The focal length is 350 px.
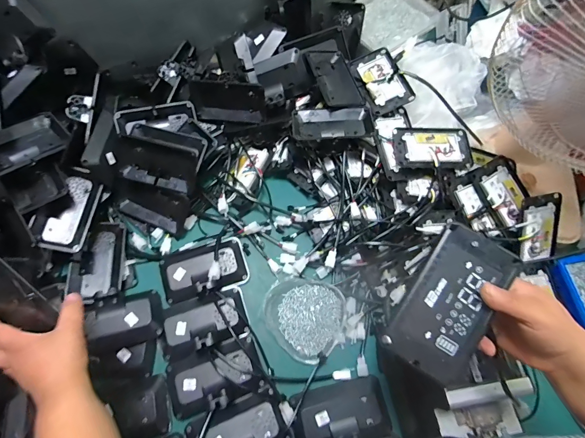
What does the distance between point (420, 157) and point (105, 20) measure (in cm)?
69.8

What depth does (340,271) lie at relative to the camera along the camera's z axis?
690 millimetres

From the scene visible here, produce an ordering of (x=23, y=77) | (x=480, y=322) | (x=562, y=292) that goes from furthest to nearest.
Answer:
(x=562, y=292)
(x=23, y=77)
(x=480, y=322)

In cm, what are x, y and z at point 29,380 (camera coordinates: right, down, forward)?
(-30.1, 18.5, 39.5)

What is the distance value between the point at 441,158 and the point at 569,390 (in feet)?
1.452

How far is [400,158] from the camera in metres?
0.687

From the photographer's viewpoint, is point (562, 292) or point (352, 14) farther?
point (352, 14)

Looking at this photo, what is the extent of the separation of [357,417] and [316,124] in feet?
1.765

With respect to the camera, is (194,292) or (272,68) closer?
(194,292)

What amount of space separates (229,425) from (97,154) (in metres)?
0.528

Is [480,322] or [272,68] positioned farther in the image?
[272,68]

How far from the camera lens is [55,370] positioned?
39.2 cm

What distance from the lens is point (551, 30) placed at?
1.720ft

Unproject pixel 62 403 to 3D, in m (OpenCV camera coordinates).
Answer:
(-0.254, 0.204, 0.380)

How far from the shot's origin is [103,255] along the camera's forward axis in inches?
26.45

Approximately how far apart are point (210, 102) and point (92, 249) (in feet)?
1.317

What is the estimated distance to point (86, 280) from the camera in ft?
2.095

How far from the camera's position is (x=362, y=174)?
0.696 m

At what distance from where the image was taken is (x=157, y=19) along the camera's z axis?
2.445ft

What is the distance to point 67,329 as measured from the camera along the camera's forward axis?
16.50 inches

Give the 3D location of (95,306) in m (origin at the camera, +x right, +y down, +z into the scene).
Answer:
(-0.338, 0.150, 0.590)

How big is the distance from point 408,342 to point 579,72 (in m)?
0.487

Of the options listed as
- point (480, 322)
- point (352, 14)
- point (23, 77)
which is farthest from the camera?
point (352, 14)
